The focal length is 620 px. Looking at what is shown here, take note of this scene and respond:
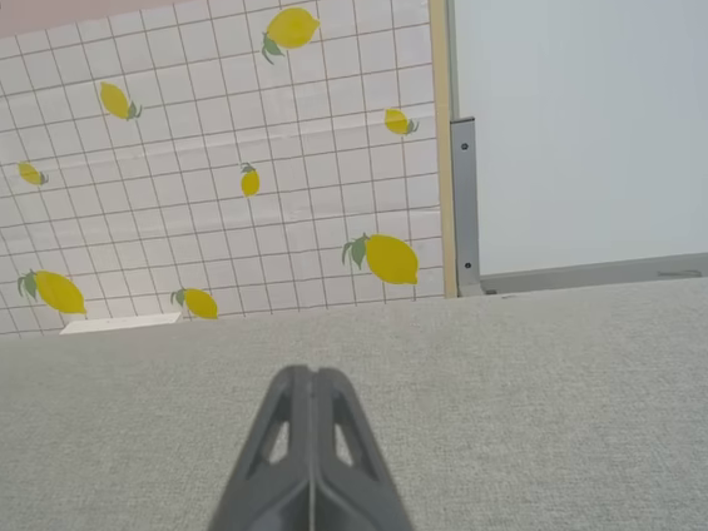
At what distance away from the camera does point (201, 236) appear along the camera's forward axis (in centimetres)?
100.9

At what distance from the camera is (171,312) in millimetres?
1057

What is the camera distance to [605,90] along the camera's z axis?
107.5cm

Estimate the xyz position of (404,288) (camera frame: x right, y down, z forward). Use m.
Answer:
(0.080, 0.039, 1.003)

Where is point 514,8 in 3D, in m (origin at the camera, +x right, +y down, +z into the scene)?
(0.248, -0.399, 1.034)

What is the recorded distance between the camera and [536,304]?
1.541ft

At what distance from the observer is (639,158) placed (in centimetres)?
111.4

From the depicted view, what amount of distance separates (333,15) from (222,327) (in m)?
0.556

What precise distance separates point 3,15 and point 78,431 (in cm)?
78.7

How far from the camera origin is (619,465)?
29.1cm

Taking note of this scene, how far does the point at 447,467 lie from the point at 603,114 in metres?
0.934

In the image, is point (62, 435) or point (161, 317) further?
point (161, 317)

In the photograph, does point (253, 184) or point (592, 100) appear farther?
point (592, 100)

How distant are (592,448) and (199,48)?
79.4 cm

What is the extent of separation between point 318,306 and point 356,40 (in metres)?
0.407

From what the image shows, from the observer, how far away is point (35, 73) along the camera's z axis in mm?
920

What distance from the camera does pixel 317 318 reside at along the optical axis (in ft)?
1.590

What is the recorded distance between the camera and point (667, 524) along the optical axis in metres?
0.257

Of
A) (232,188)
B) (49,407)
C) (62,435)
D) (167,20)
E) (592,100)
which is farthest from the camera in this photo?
(592,100)

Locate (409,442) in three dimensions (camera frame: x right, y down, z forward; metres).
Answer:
(0.029, 0.093, 0.320)

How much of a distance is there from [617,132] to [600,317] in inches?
29.95

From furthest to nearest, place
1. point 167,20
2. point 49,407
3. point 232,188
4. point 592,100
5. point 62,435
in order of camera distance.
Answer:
1. point 592,100
2. point 232,188
3. point 167,20
4. point 49,407
5. point 62,435

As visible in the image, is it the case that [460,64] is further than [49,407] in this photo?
Yes
